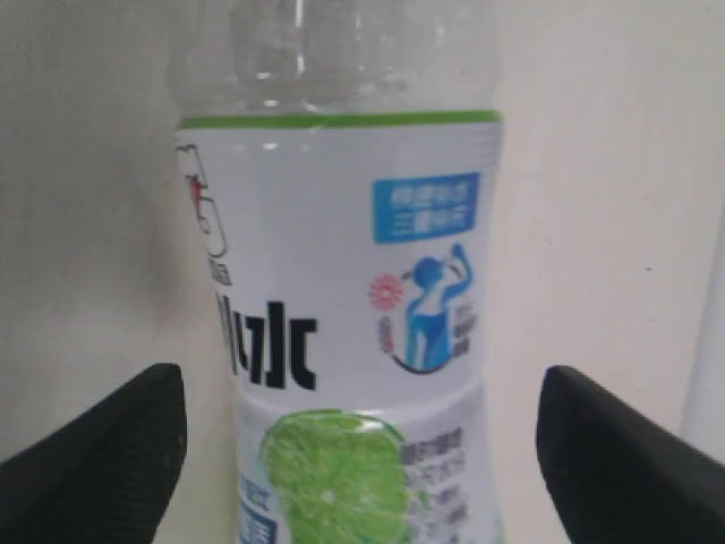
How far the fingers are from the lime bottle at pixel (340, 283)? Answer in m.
roughly 0.033 m
